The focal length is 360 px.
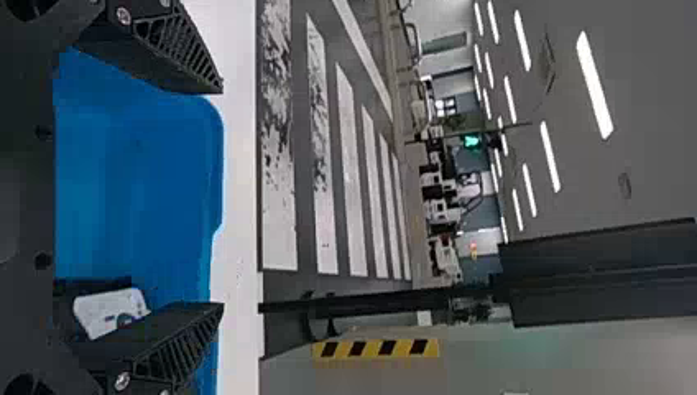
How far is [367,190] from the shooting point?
14.138 ft

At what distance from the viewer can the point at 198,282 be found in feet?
0.998

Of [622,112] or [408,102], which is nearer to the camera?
[622,112]

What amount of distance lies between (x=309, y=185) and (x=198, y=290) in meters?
2.364

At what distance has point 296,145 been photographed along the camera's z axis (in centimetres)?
254.5

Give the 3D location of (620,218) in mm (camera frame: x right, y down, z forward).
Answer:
(2729, 225, 3611)

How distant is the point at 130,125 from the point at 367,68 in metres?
5.481

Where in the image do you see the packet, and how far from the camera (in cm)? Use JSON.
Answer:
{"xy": [107, 311], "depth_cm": 24.5}

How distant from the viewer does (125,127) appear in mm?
323

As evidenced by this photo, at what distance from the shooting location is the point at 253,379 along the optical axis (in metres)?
0.462

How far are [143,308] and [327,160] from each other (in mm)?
2865

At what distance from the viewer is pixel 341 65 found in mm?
4050

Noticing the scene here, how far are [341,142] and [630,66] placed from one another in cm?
273.5

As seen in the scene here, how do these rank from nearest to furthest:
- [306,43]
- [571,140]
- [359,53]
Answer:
[306,43]
[571,140]
[359,53]

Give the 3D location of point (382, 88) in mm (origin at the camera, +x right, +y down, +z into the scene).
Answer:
(509, -1911, 6311)

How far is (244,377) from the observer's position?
44.4cm

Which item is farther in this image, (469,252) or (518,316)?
(469,252)

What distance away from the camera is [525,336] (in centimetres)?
188.2
